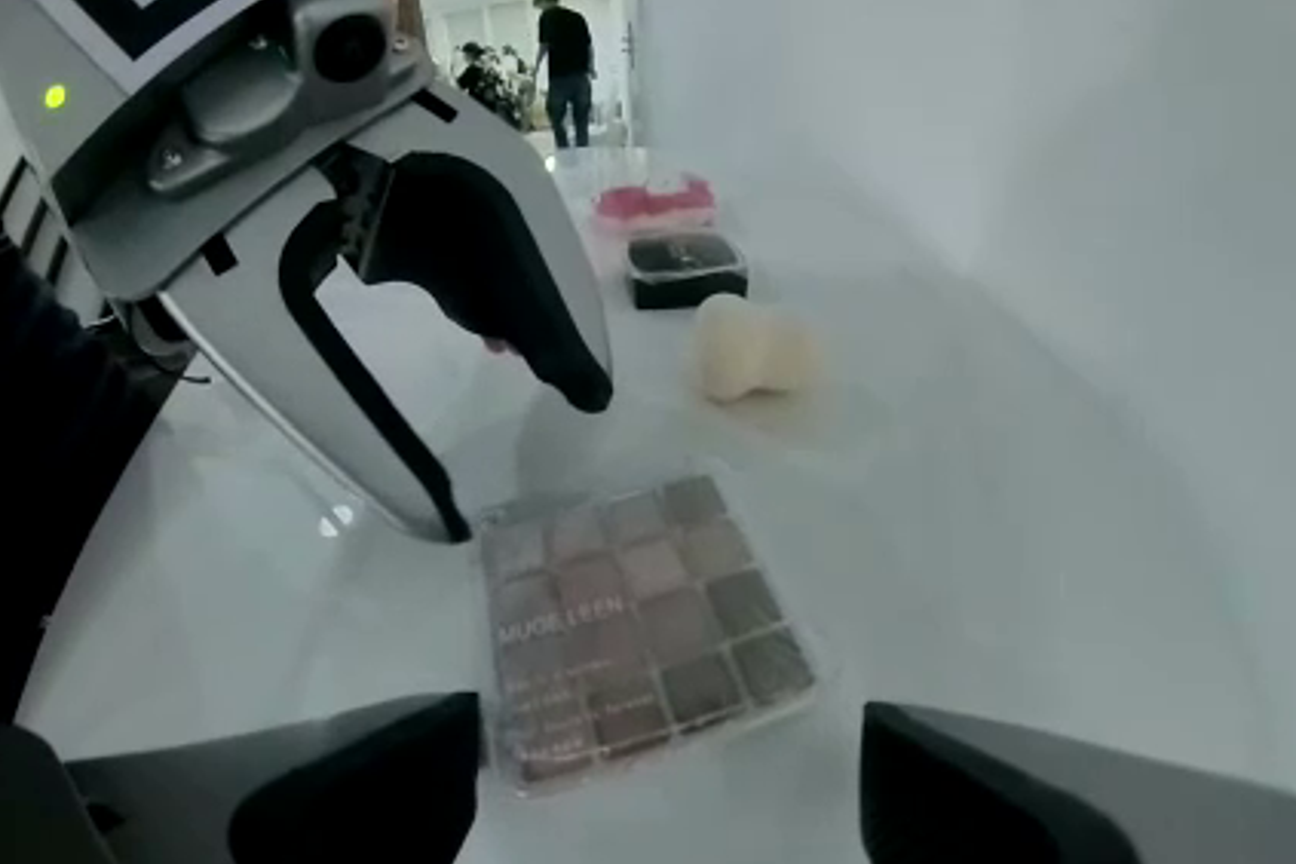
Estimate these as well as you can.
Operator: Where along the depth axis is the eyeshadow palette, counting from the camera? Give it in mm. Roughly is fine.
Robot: 125 mm
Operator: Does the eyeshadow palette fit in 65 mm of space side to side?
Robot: no
